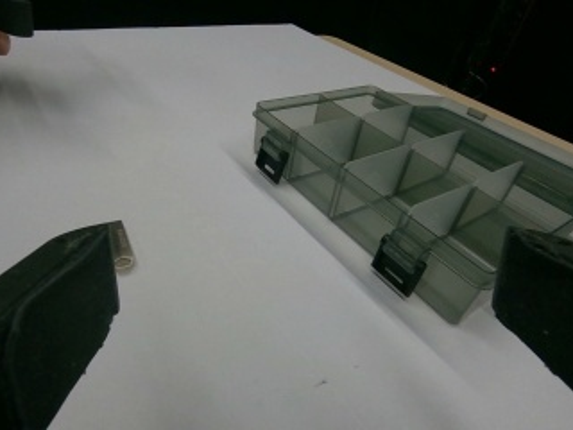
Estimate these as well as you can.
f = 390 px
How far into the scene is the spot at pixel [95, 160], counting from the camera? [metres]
0.275 m from the camera.
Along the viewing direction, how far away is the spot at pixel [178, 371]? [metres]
It's 0.164 m away.
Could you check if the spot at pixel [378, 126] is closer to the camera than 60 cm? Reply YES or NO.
YES
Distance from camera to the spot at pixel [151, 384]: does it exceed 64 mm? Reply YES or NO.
YES
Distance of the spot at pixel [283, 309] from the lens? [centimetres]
Depth: 19.8 cm.
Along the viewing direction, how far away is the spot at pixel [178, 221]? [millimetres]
Somewhere near 237 mm.
